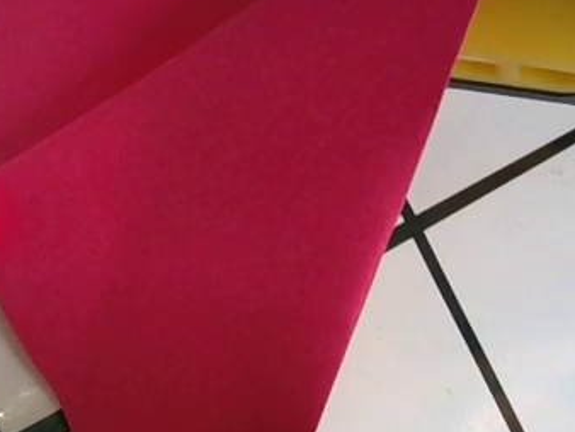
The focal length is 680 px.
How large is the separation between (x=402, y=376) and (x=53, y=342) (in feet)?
0.244

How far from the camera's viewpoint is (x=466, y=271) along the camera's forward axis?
0.530ft

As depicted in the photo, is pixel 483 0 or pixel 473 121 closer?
pixel 483 0

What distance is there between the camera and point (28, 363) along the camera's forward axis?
0.103m

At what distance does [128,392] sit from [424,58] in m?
0.062

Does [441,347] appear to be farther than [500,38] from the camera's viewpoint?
Yes

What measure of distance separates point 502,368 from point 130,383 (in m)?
0.096

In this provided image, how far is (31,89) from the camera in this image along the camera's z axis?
0.347 ft

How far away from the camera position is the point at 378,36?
7.1 cm

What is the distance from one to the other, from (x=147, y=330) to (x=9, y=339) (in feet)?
0.083

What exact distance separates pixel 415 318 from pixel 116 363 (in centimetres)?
7.4

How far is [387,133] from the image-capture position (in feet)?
0.239

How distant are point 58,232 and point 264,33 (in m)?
0.043

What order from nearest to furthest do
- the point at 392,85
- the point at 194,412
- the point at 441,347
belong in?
1. the point at 392,85
2. the point at 194,412
3. the point at 441,347

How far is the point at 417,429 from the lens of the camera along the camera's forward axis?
0.140 metres

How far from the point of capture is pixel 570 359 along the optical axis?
0.172 m

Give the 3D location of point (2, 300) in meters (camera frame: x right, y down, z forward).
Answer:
(-0.044, 0.013, 0.101)

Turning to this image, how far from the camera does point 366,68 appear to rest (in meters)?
0.072

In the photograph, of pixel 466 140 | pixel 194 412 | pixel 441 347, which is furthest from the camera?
pixel 466 140

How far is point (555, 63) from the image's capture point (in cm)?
9.7

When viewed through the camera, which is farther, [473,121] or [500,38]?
[473,121]

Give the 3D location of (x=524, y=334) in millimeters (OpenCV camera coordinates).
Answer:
(58, 29, 166)

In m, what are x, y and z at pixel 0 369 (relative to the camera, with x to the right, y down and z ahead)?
(-0.044, 0.024, 0.100)
